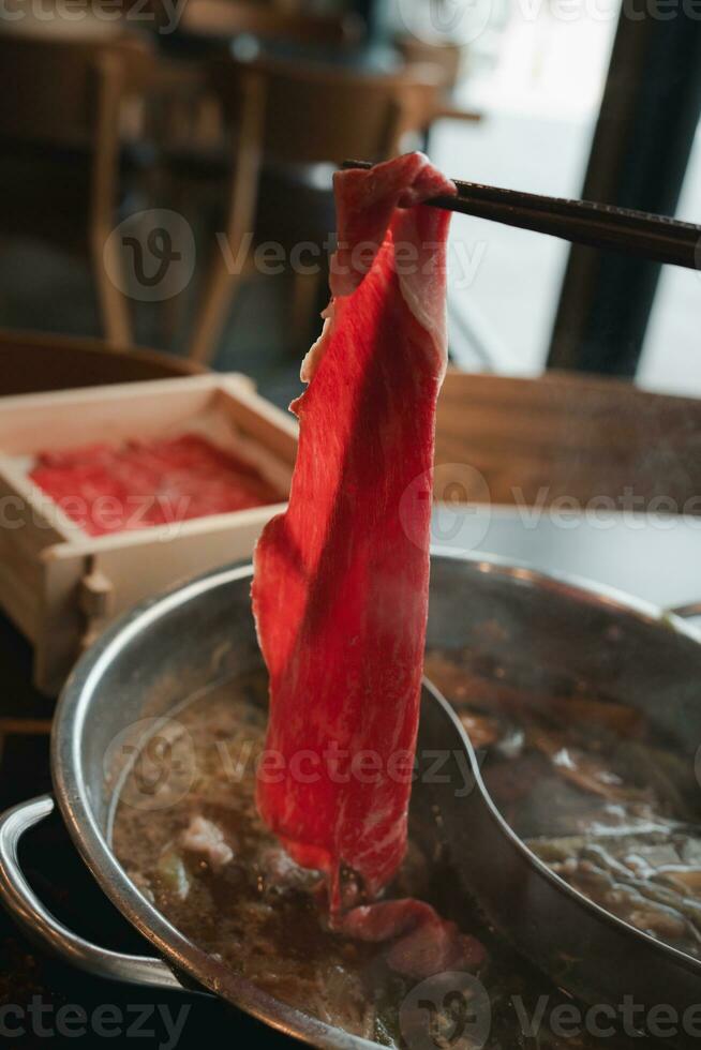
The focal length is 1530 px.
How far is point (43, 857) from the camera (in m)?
0.584
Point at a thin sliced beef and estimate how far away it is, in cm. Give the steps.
Position in the image: (355, 539)
Edges: (333, 909), (392, 164)
Span in the image = sqrt((392 - 333)^2 + (909 - 164)^2) = 747 px
Real span: about 27.5 cm
Depth = focal length * real span / span in the image = 1530 * 27.5 / 747 = 56.3 cm
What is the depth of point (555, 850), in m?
0.601
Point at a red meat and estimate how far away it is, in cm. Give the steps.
Position in the image: (149, 483)
Edges: (35, 483), (267, 483)
Span in the image = 267 - 35 = 232 px
Real span: about 11.3 cm
Depth = focal length * real span / span in the image = 1530 * 11.3 / 232 = 74.5 cm
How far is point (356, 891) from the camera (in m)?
0.578
